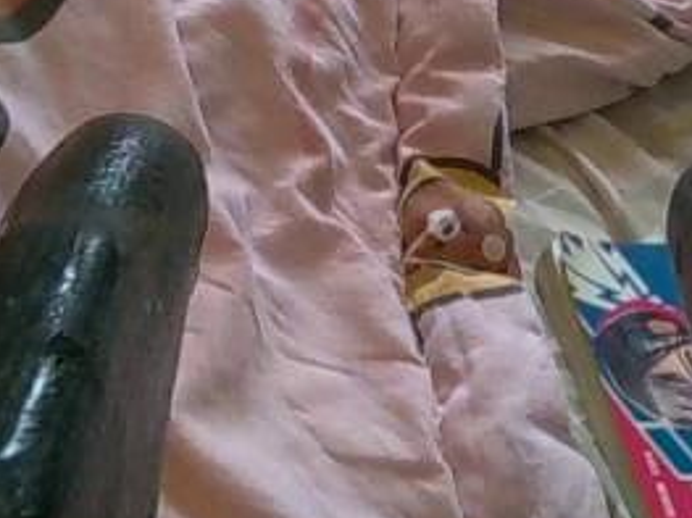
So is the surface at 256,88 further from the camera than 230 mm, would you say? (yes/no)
yes
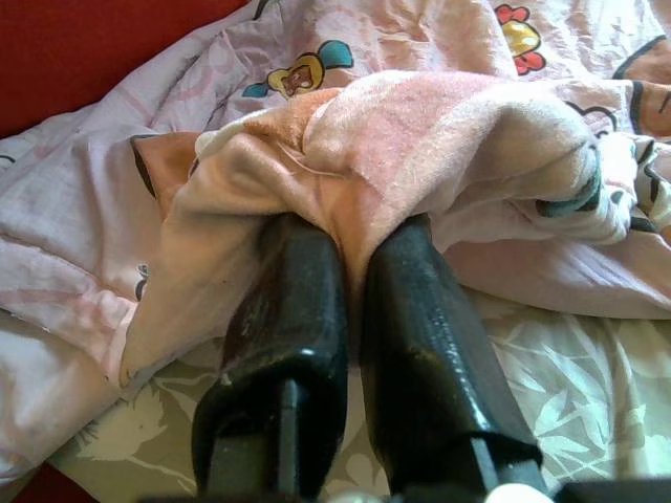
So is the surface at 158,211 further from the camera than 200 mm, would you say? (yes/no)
yes
